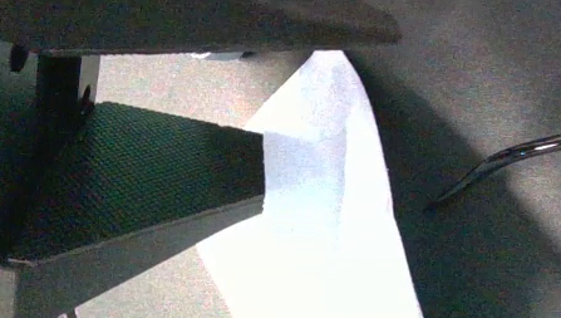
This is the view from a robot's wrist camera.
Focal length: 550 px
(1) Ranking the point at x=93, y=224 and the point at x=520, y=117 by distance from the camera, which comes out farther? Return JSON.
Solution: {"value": "point at x=520, y=117"}
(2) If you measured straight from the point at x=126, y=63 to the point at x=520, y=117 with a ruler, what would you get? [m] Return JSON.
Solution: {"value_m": 0.176}
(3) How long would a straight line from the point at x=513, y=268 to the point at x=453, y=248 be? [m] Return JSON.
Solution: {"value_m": 0.016}
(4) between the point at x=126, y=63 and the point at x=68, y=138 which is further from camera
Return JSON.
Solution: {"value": "point at x=126, y=63"}
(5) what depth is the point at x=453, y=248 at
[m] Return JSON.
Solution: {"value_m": 0.147}
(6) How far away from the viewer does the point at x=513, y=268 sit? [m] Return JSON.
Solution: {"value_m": 0.136}
